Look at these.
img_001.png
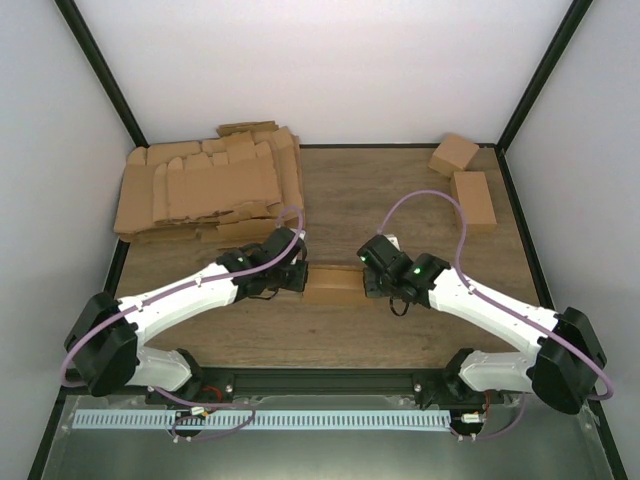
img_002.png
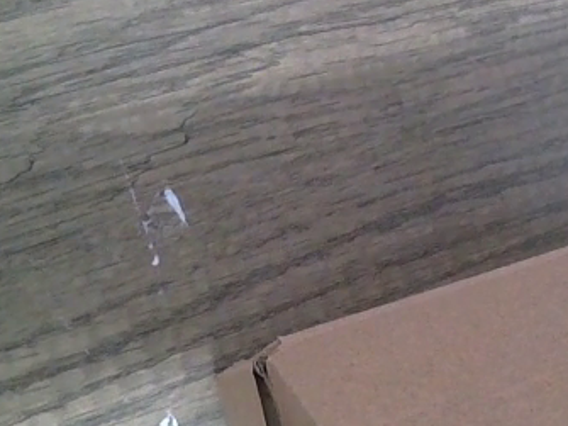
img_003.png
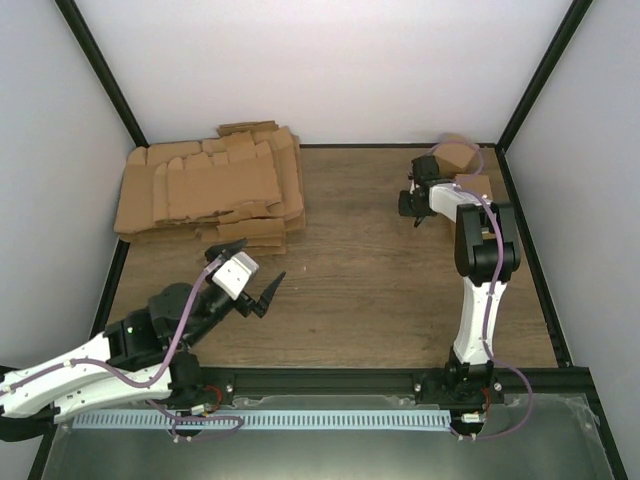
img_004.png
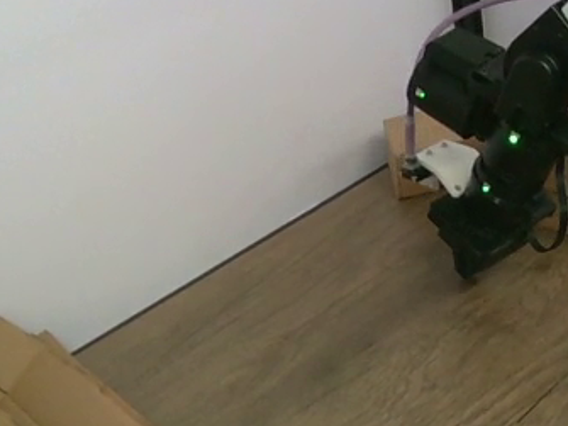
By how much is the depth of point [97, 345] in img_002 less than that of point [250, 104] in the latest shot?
23.6 in
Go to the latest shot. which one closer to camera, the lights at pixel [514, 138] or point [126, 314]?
the lights at pixel [514, 138]
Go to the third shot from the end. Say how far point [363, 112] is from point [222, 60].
1.9 in
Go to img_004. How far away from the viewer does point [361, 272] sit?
27.4 in
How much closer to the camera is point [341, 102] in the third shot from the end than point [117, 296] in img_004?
20.9 in
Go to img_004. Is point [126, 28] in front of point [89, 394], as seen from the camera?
nope
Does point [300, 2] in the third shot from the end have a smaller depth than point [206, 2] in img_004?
yep
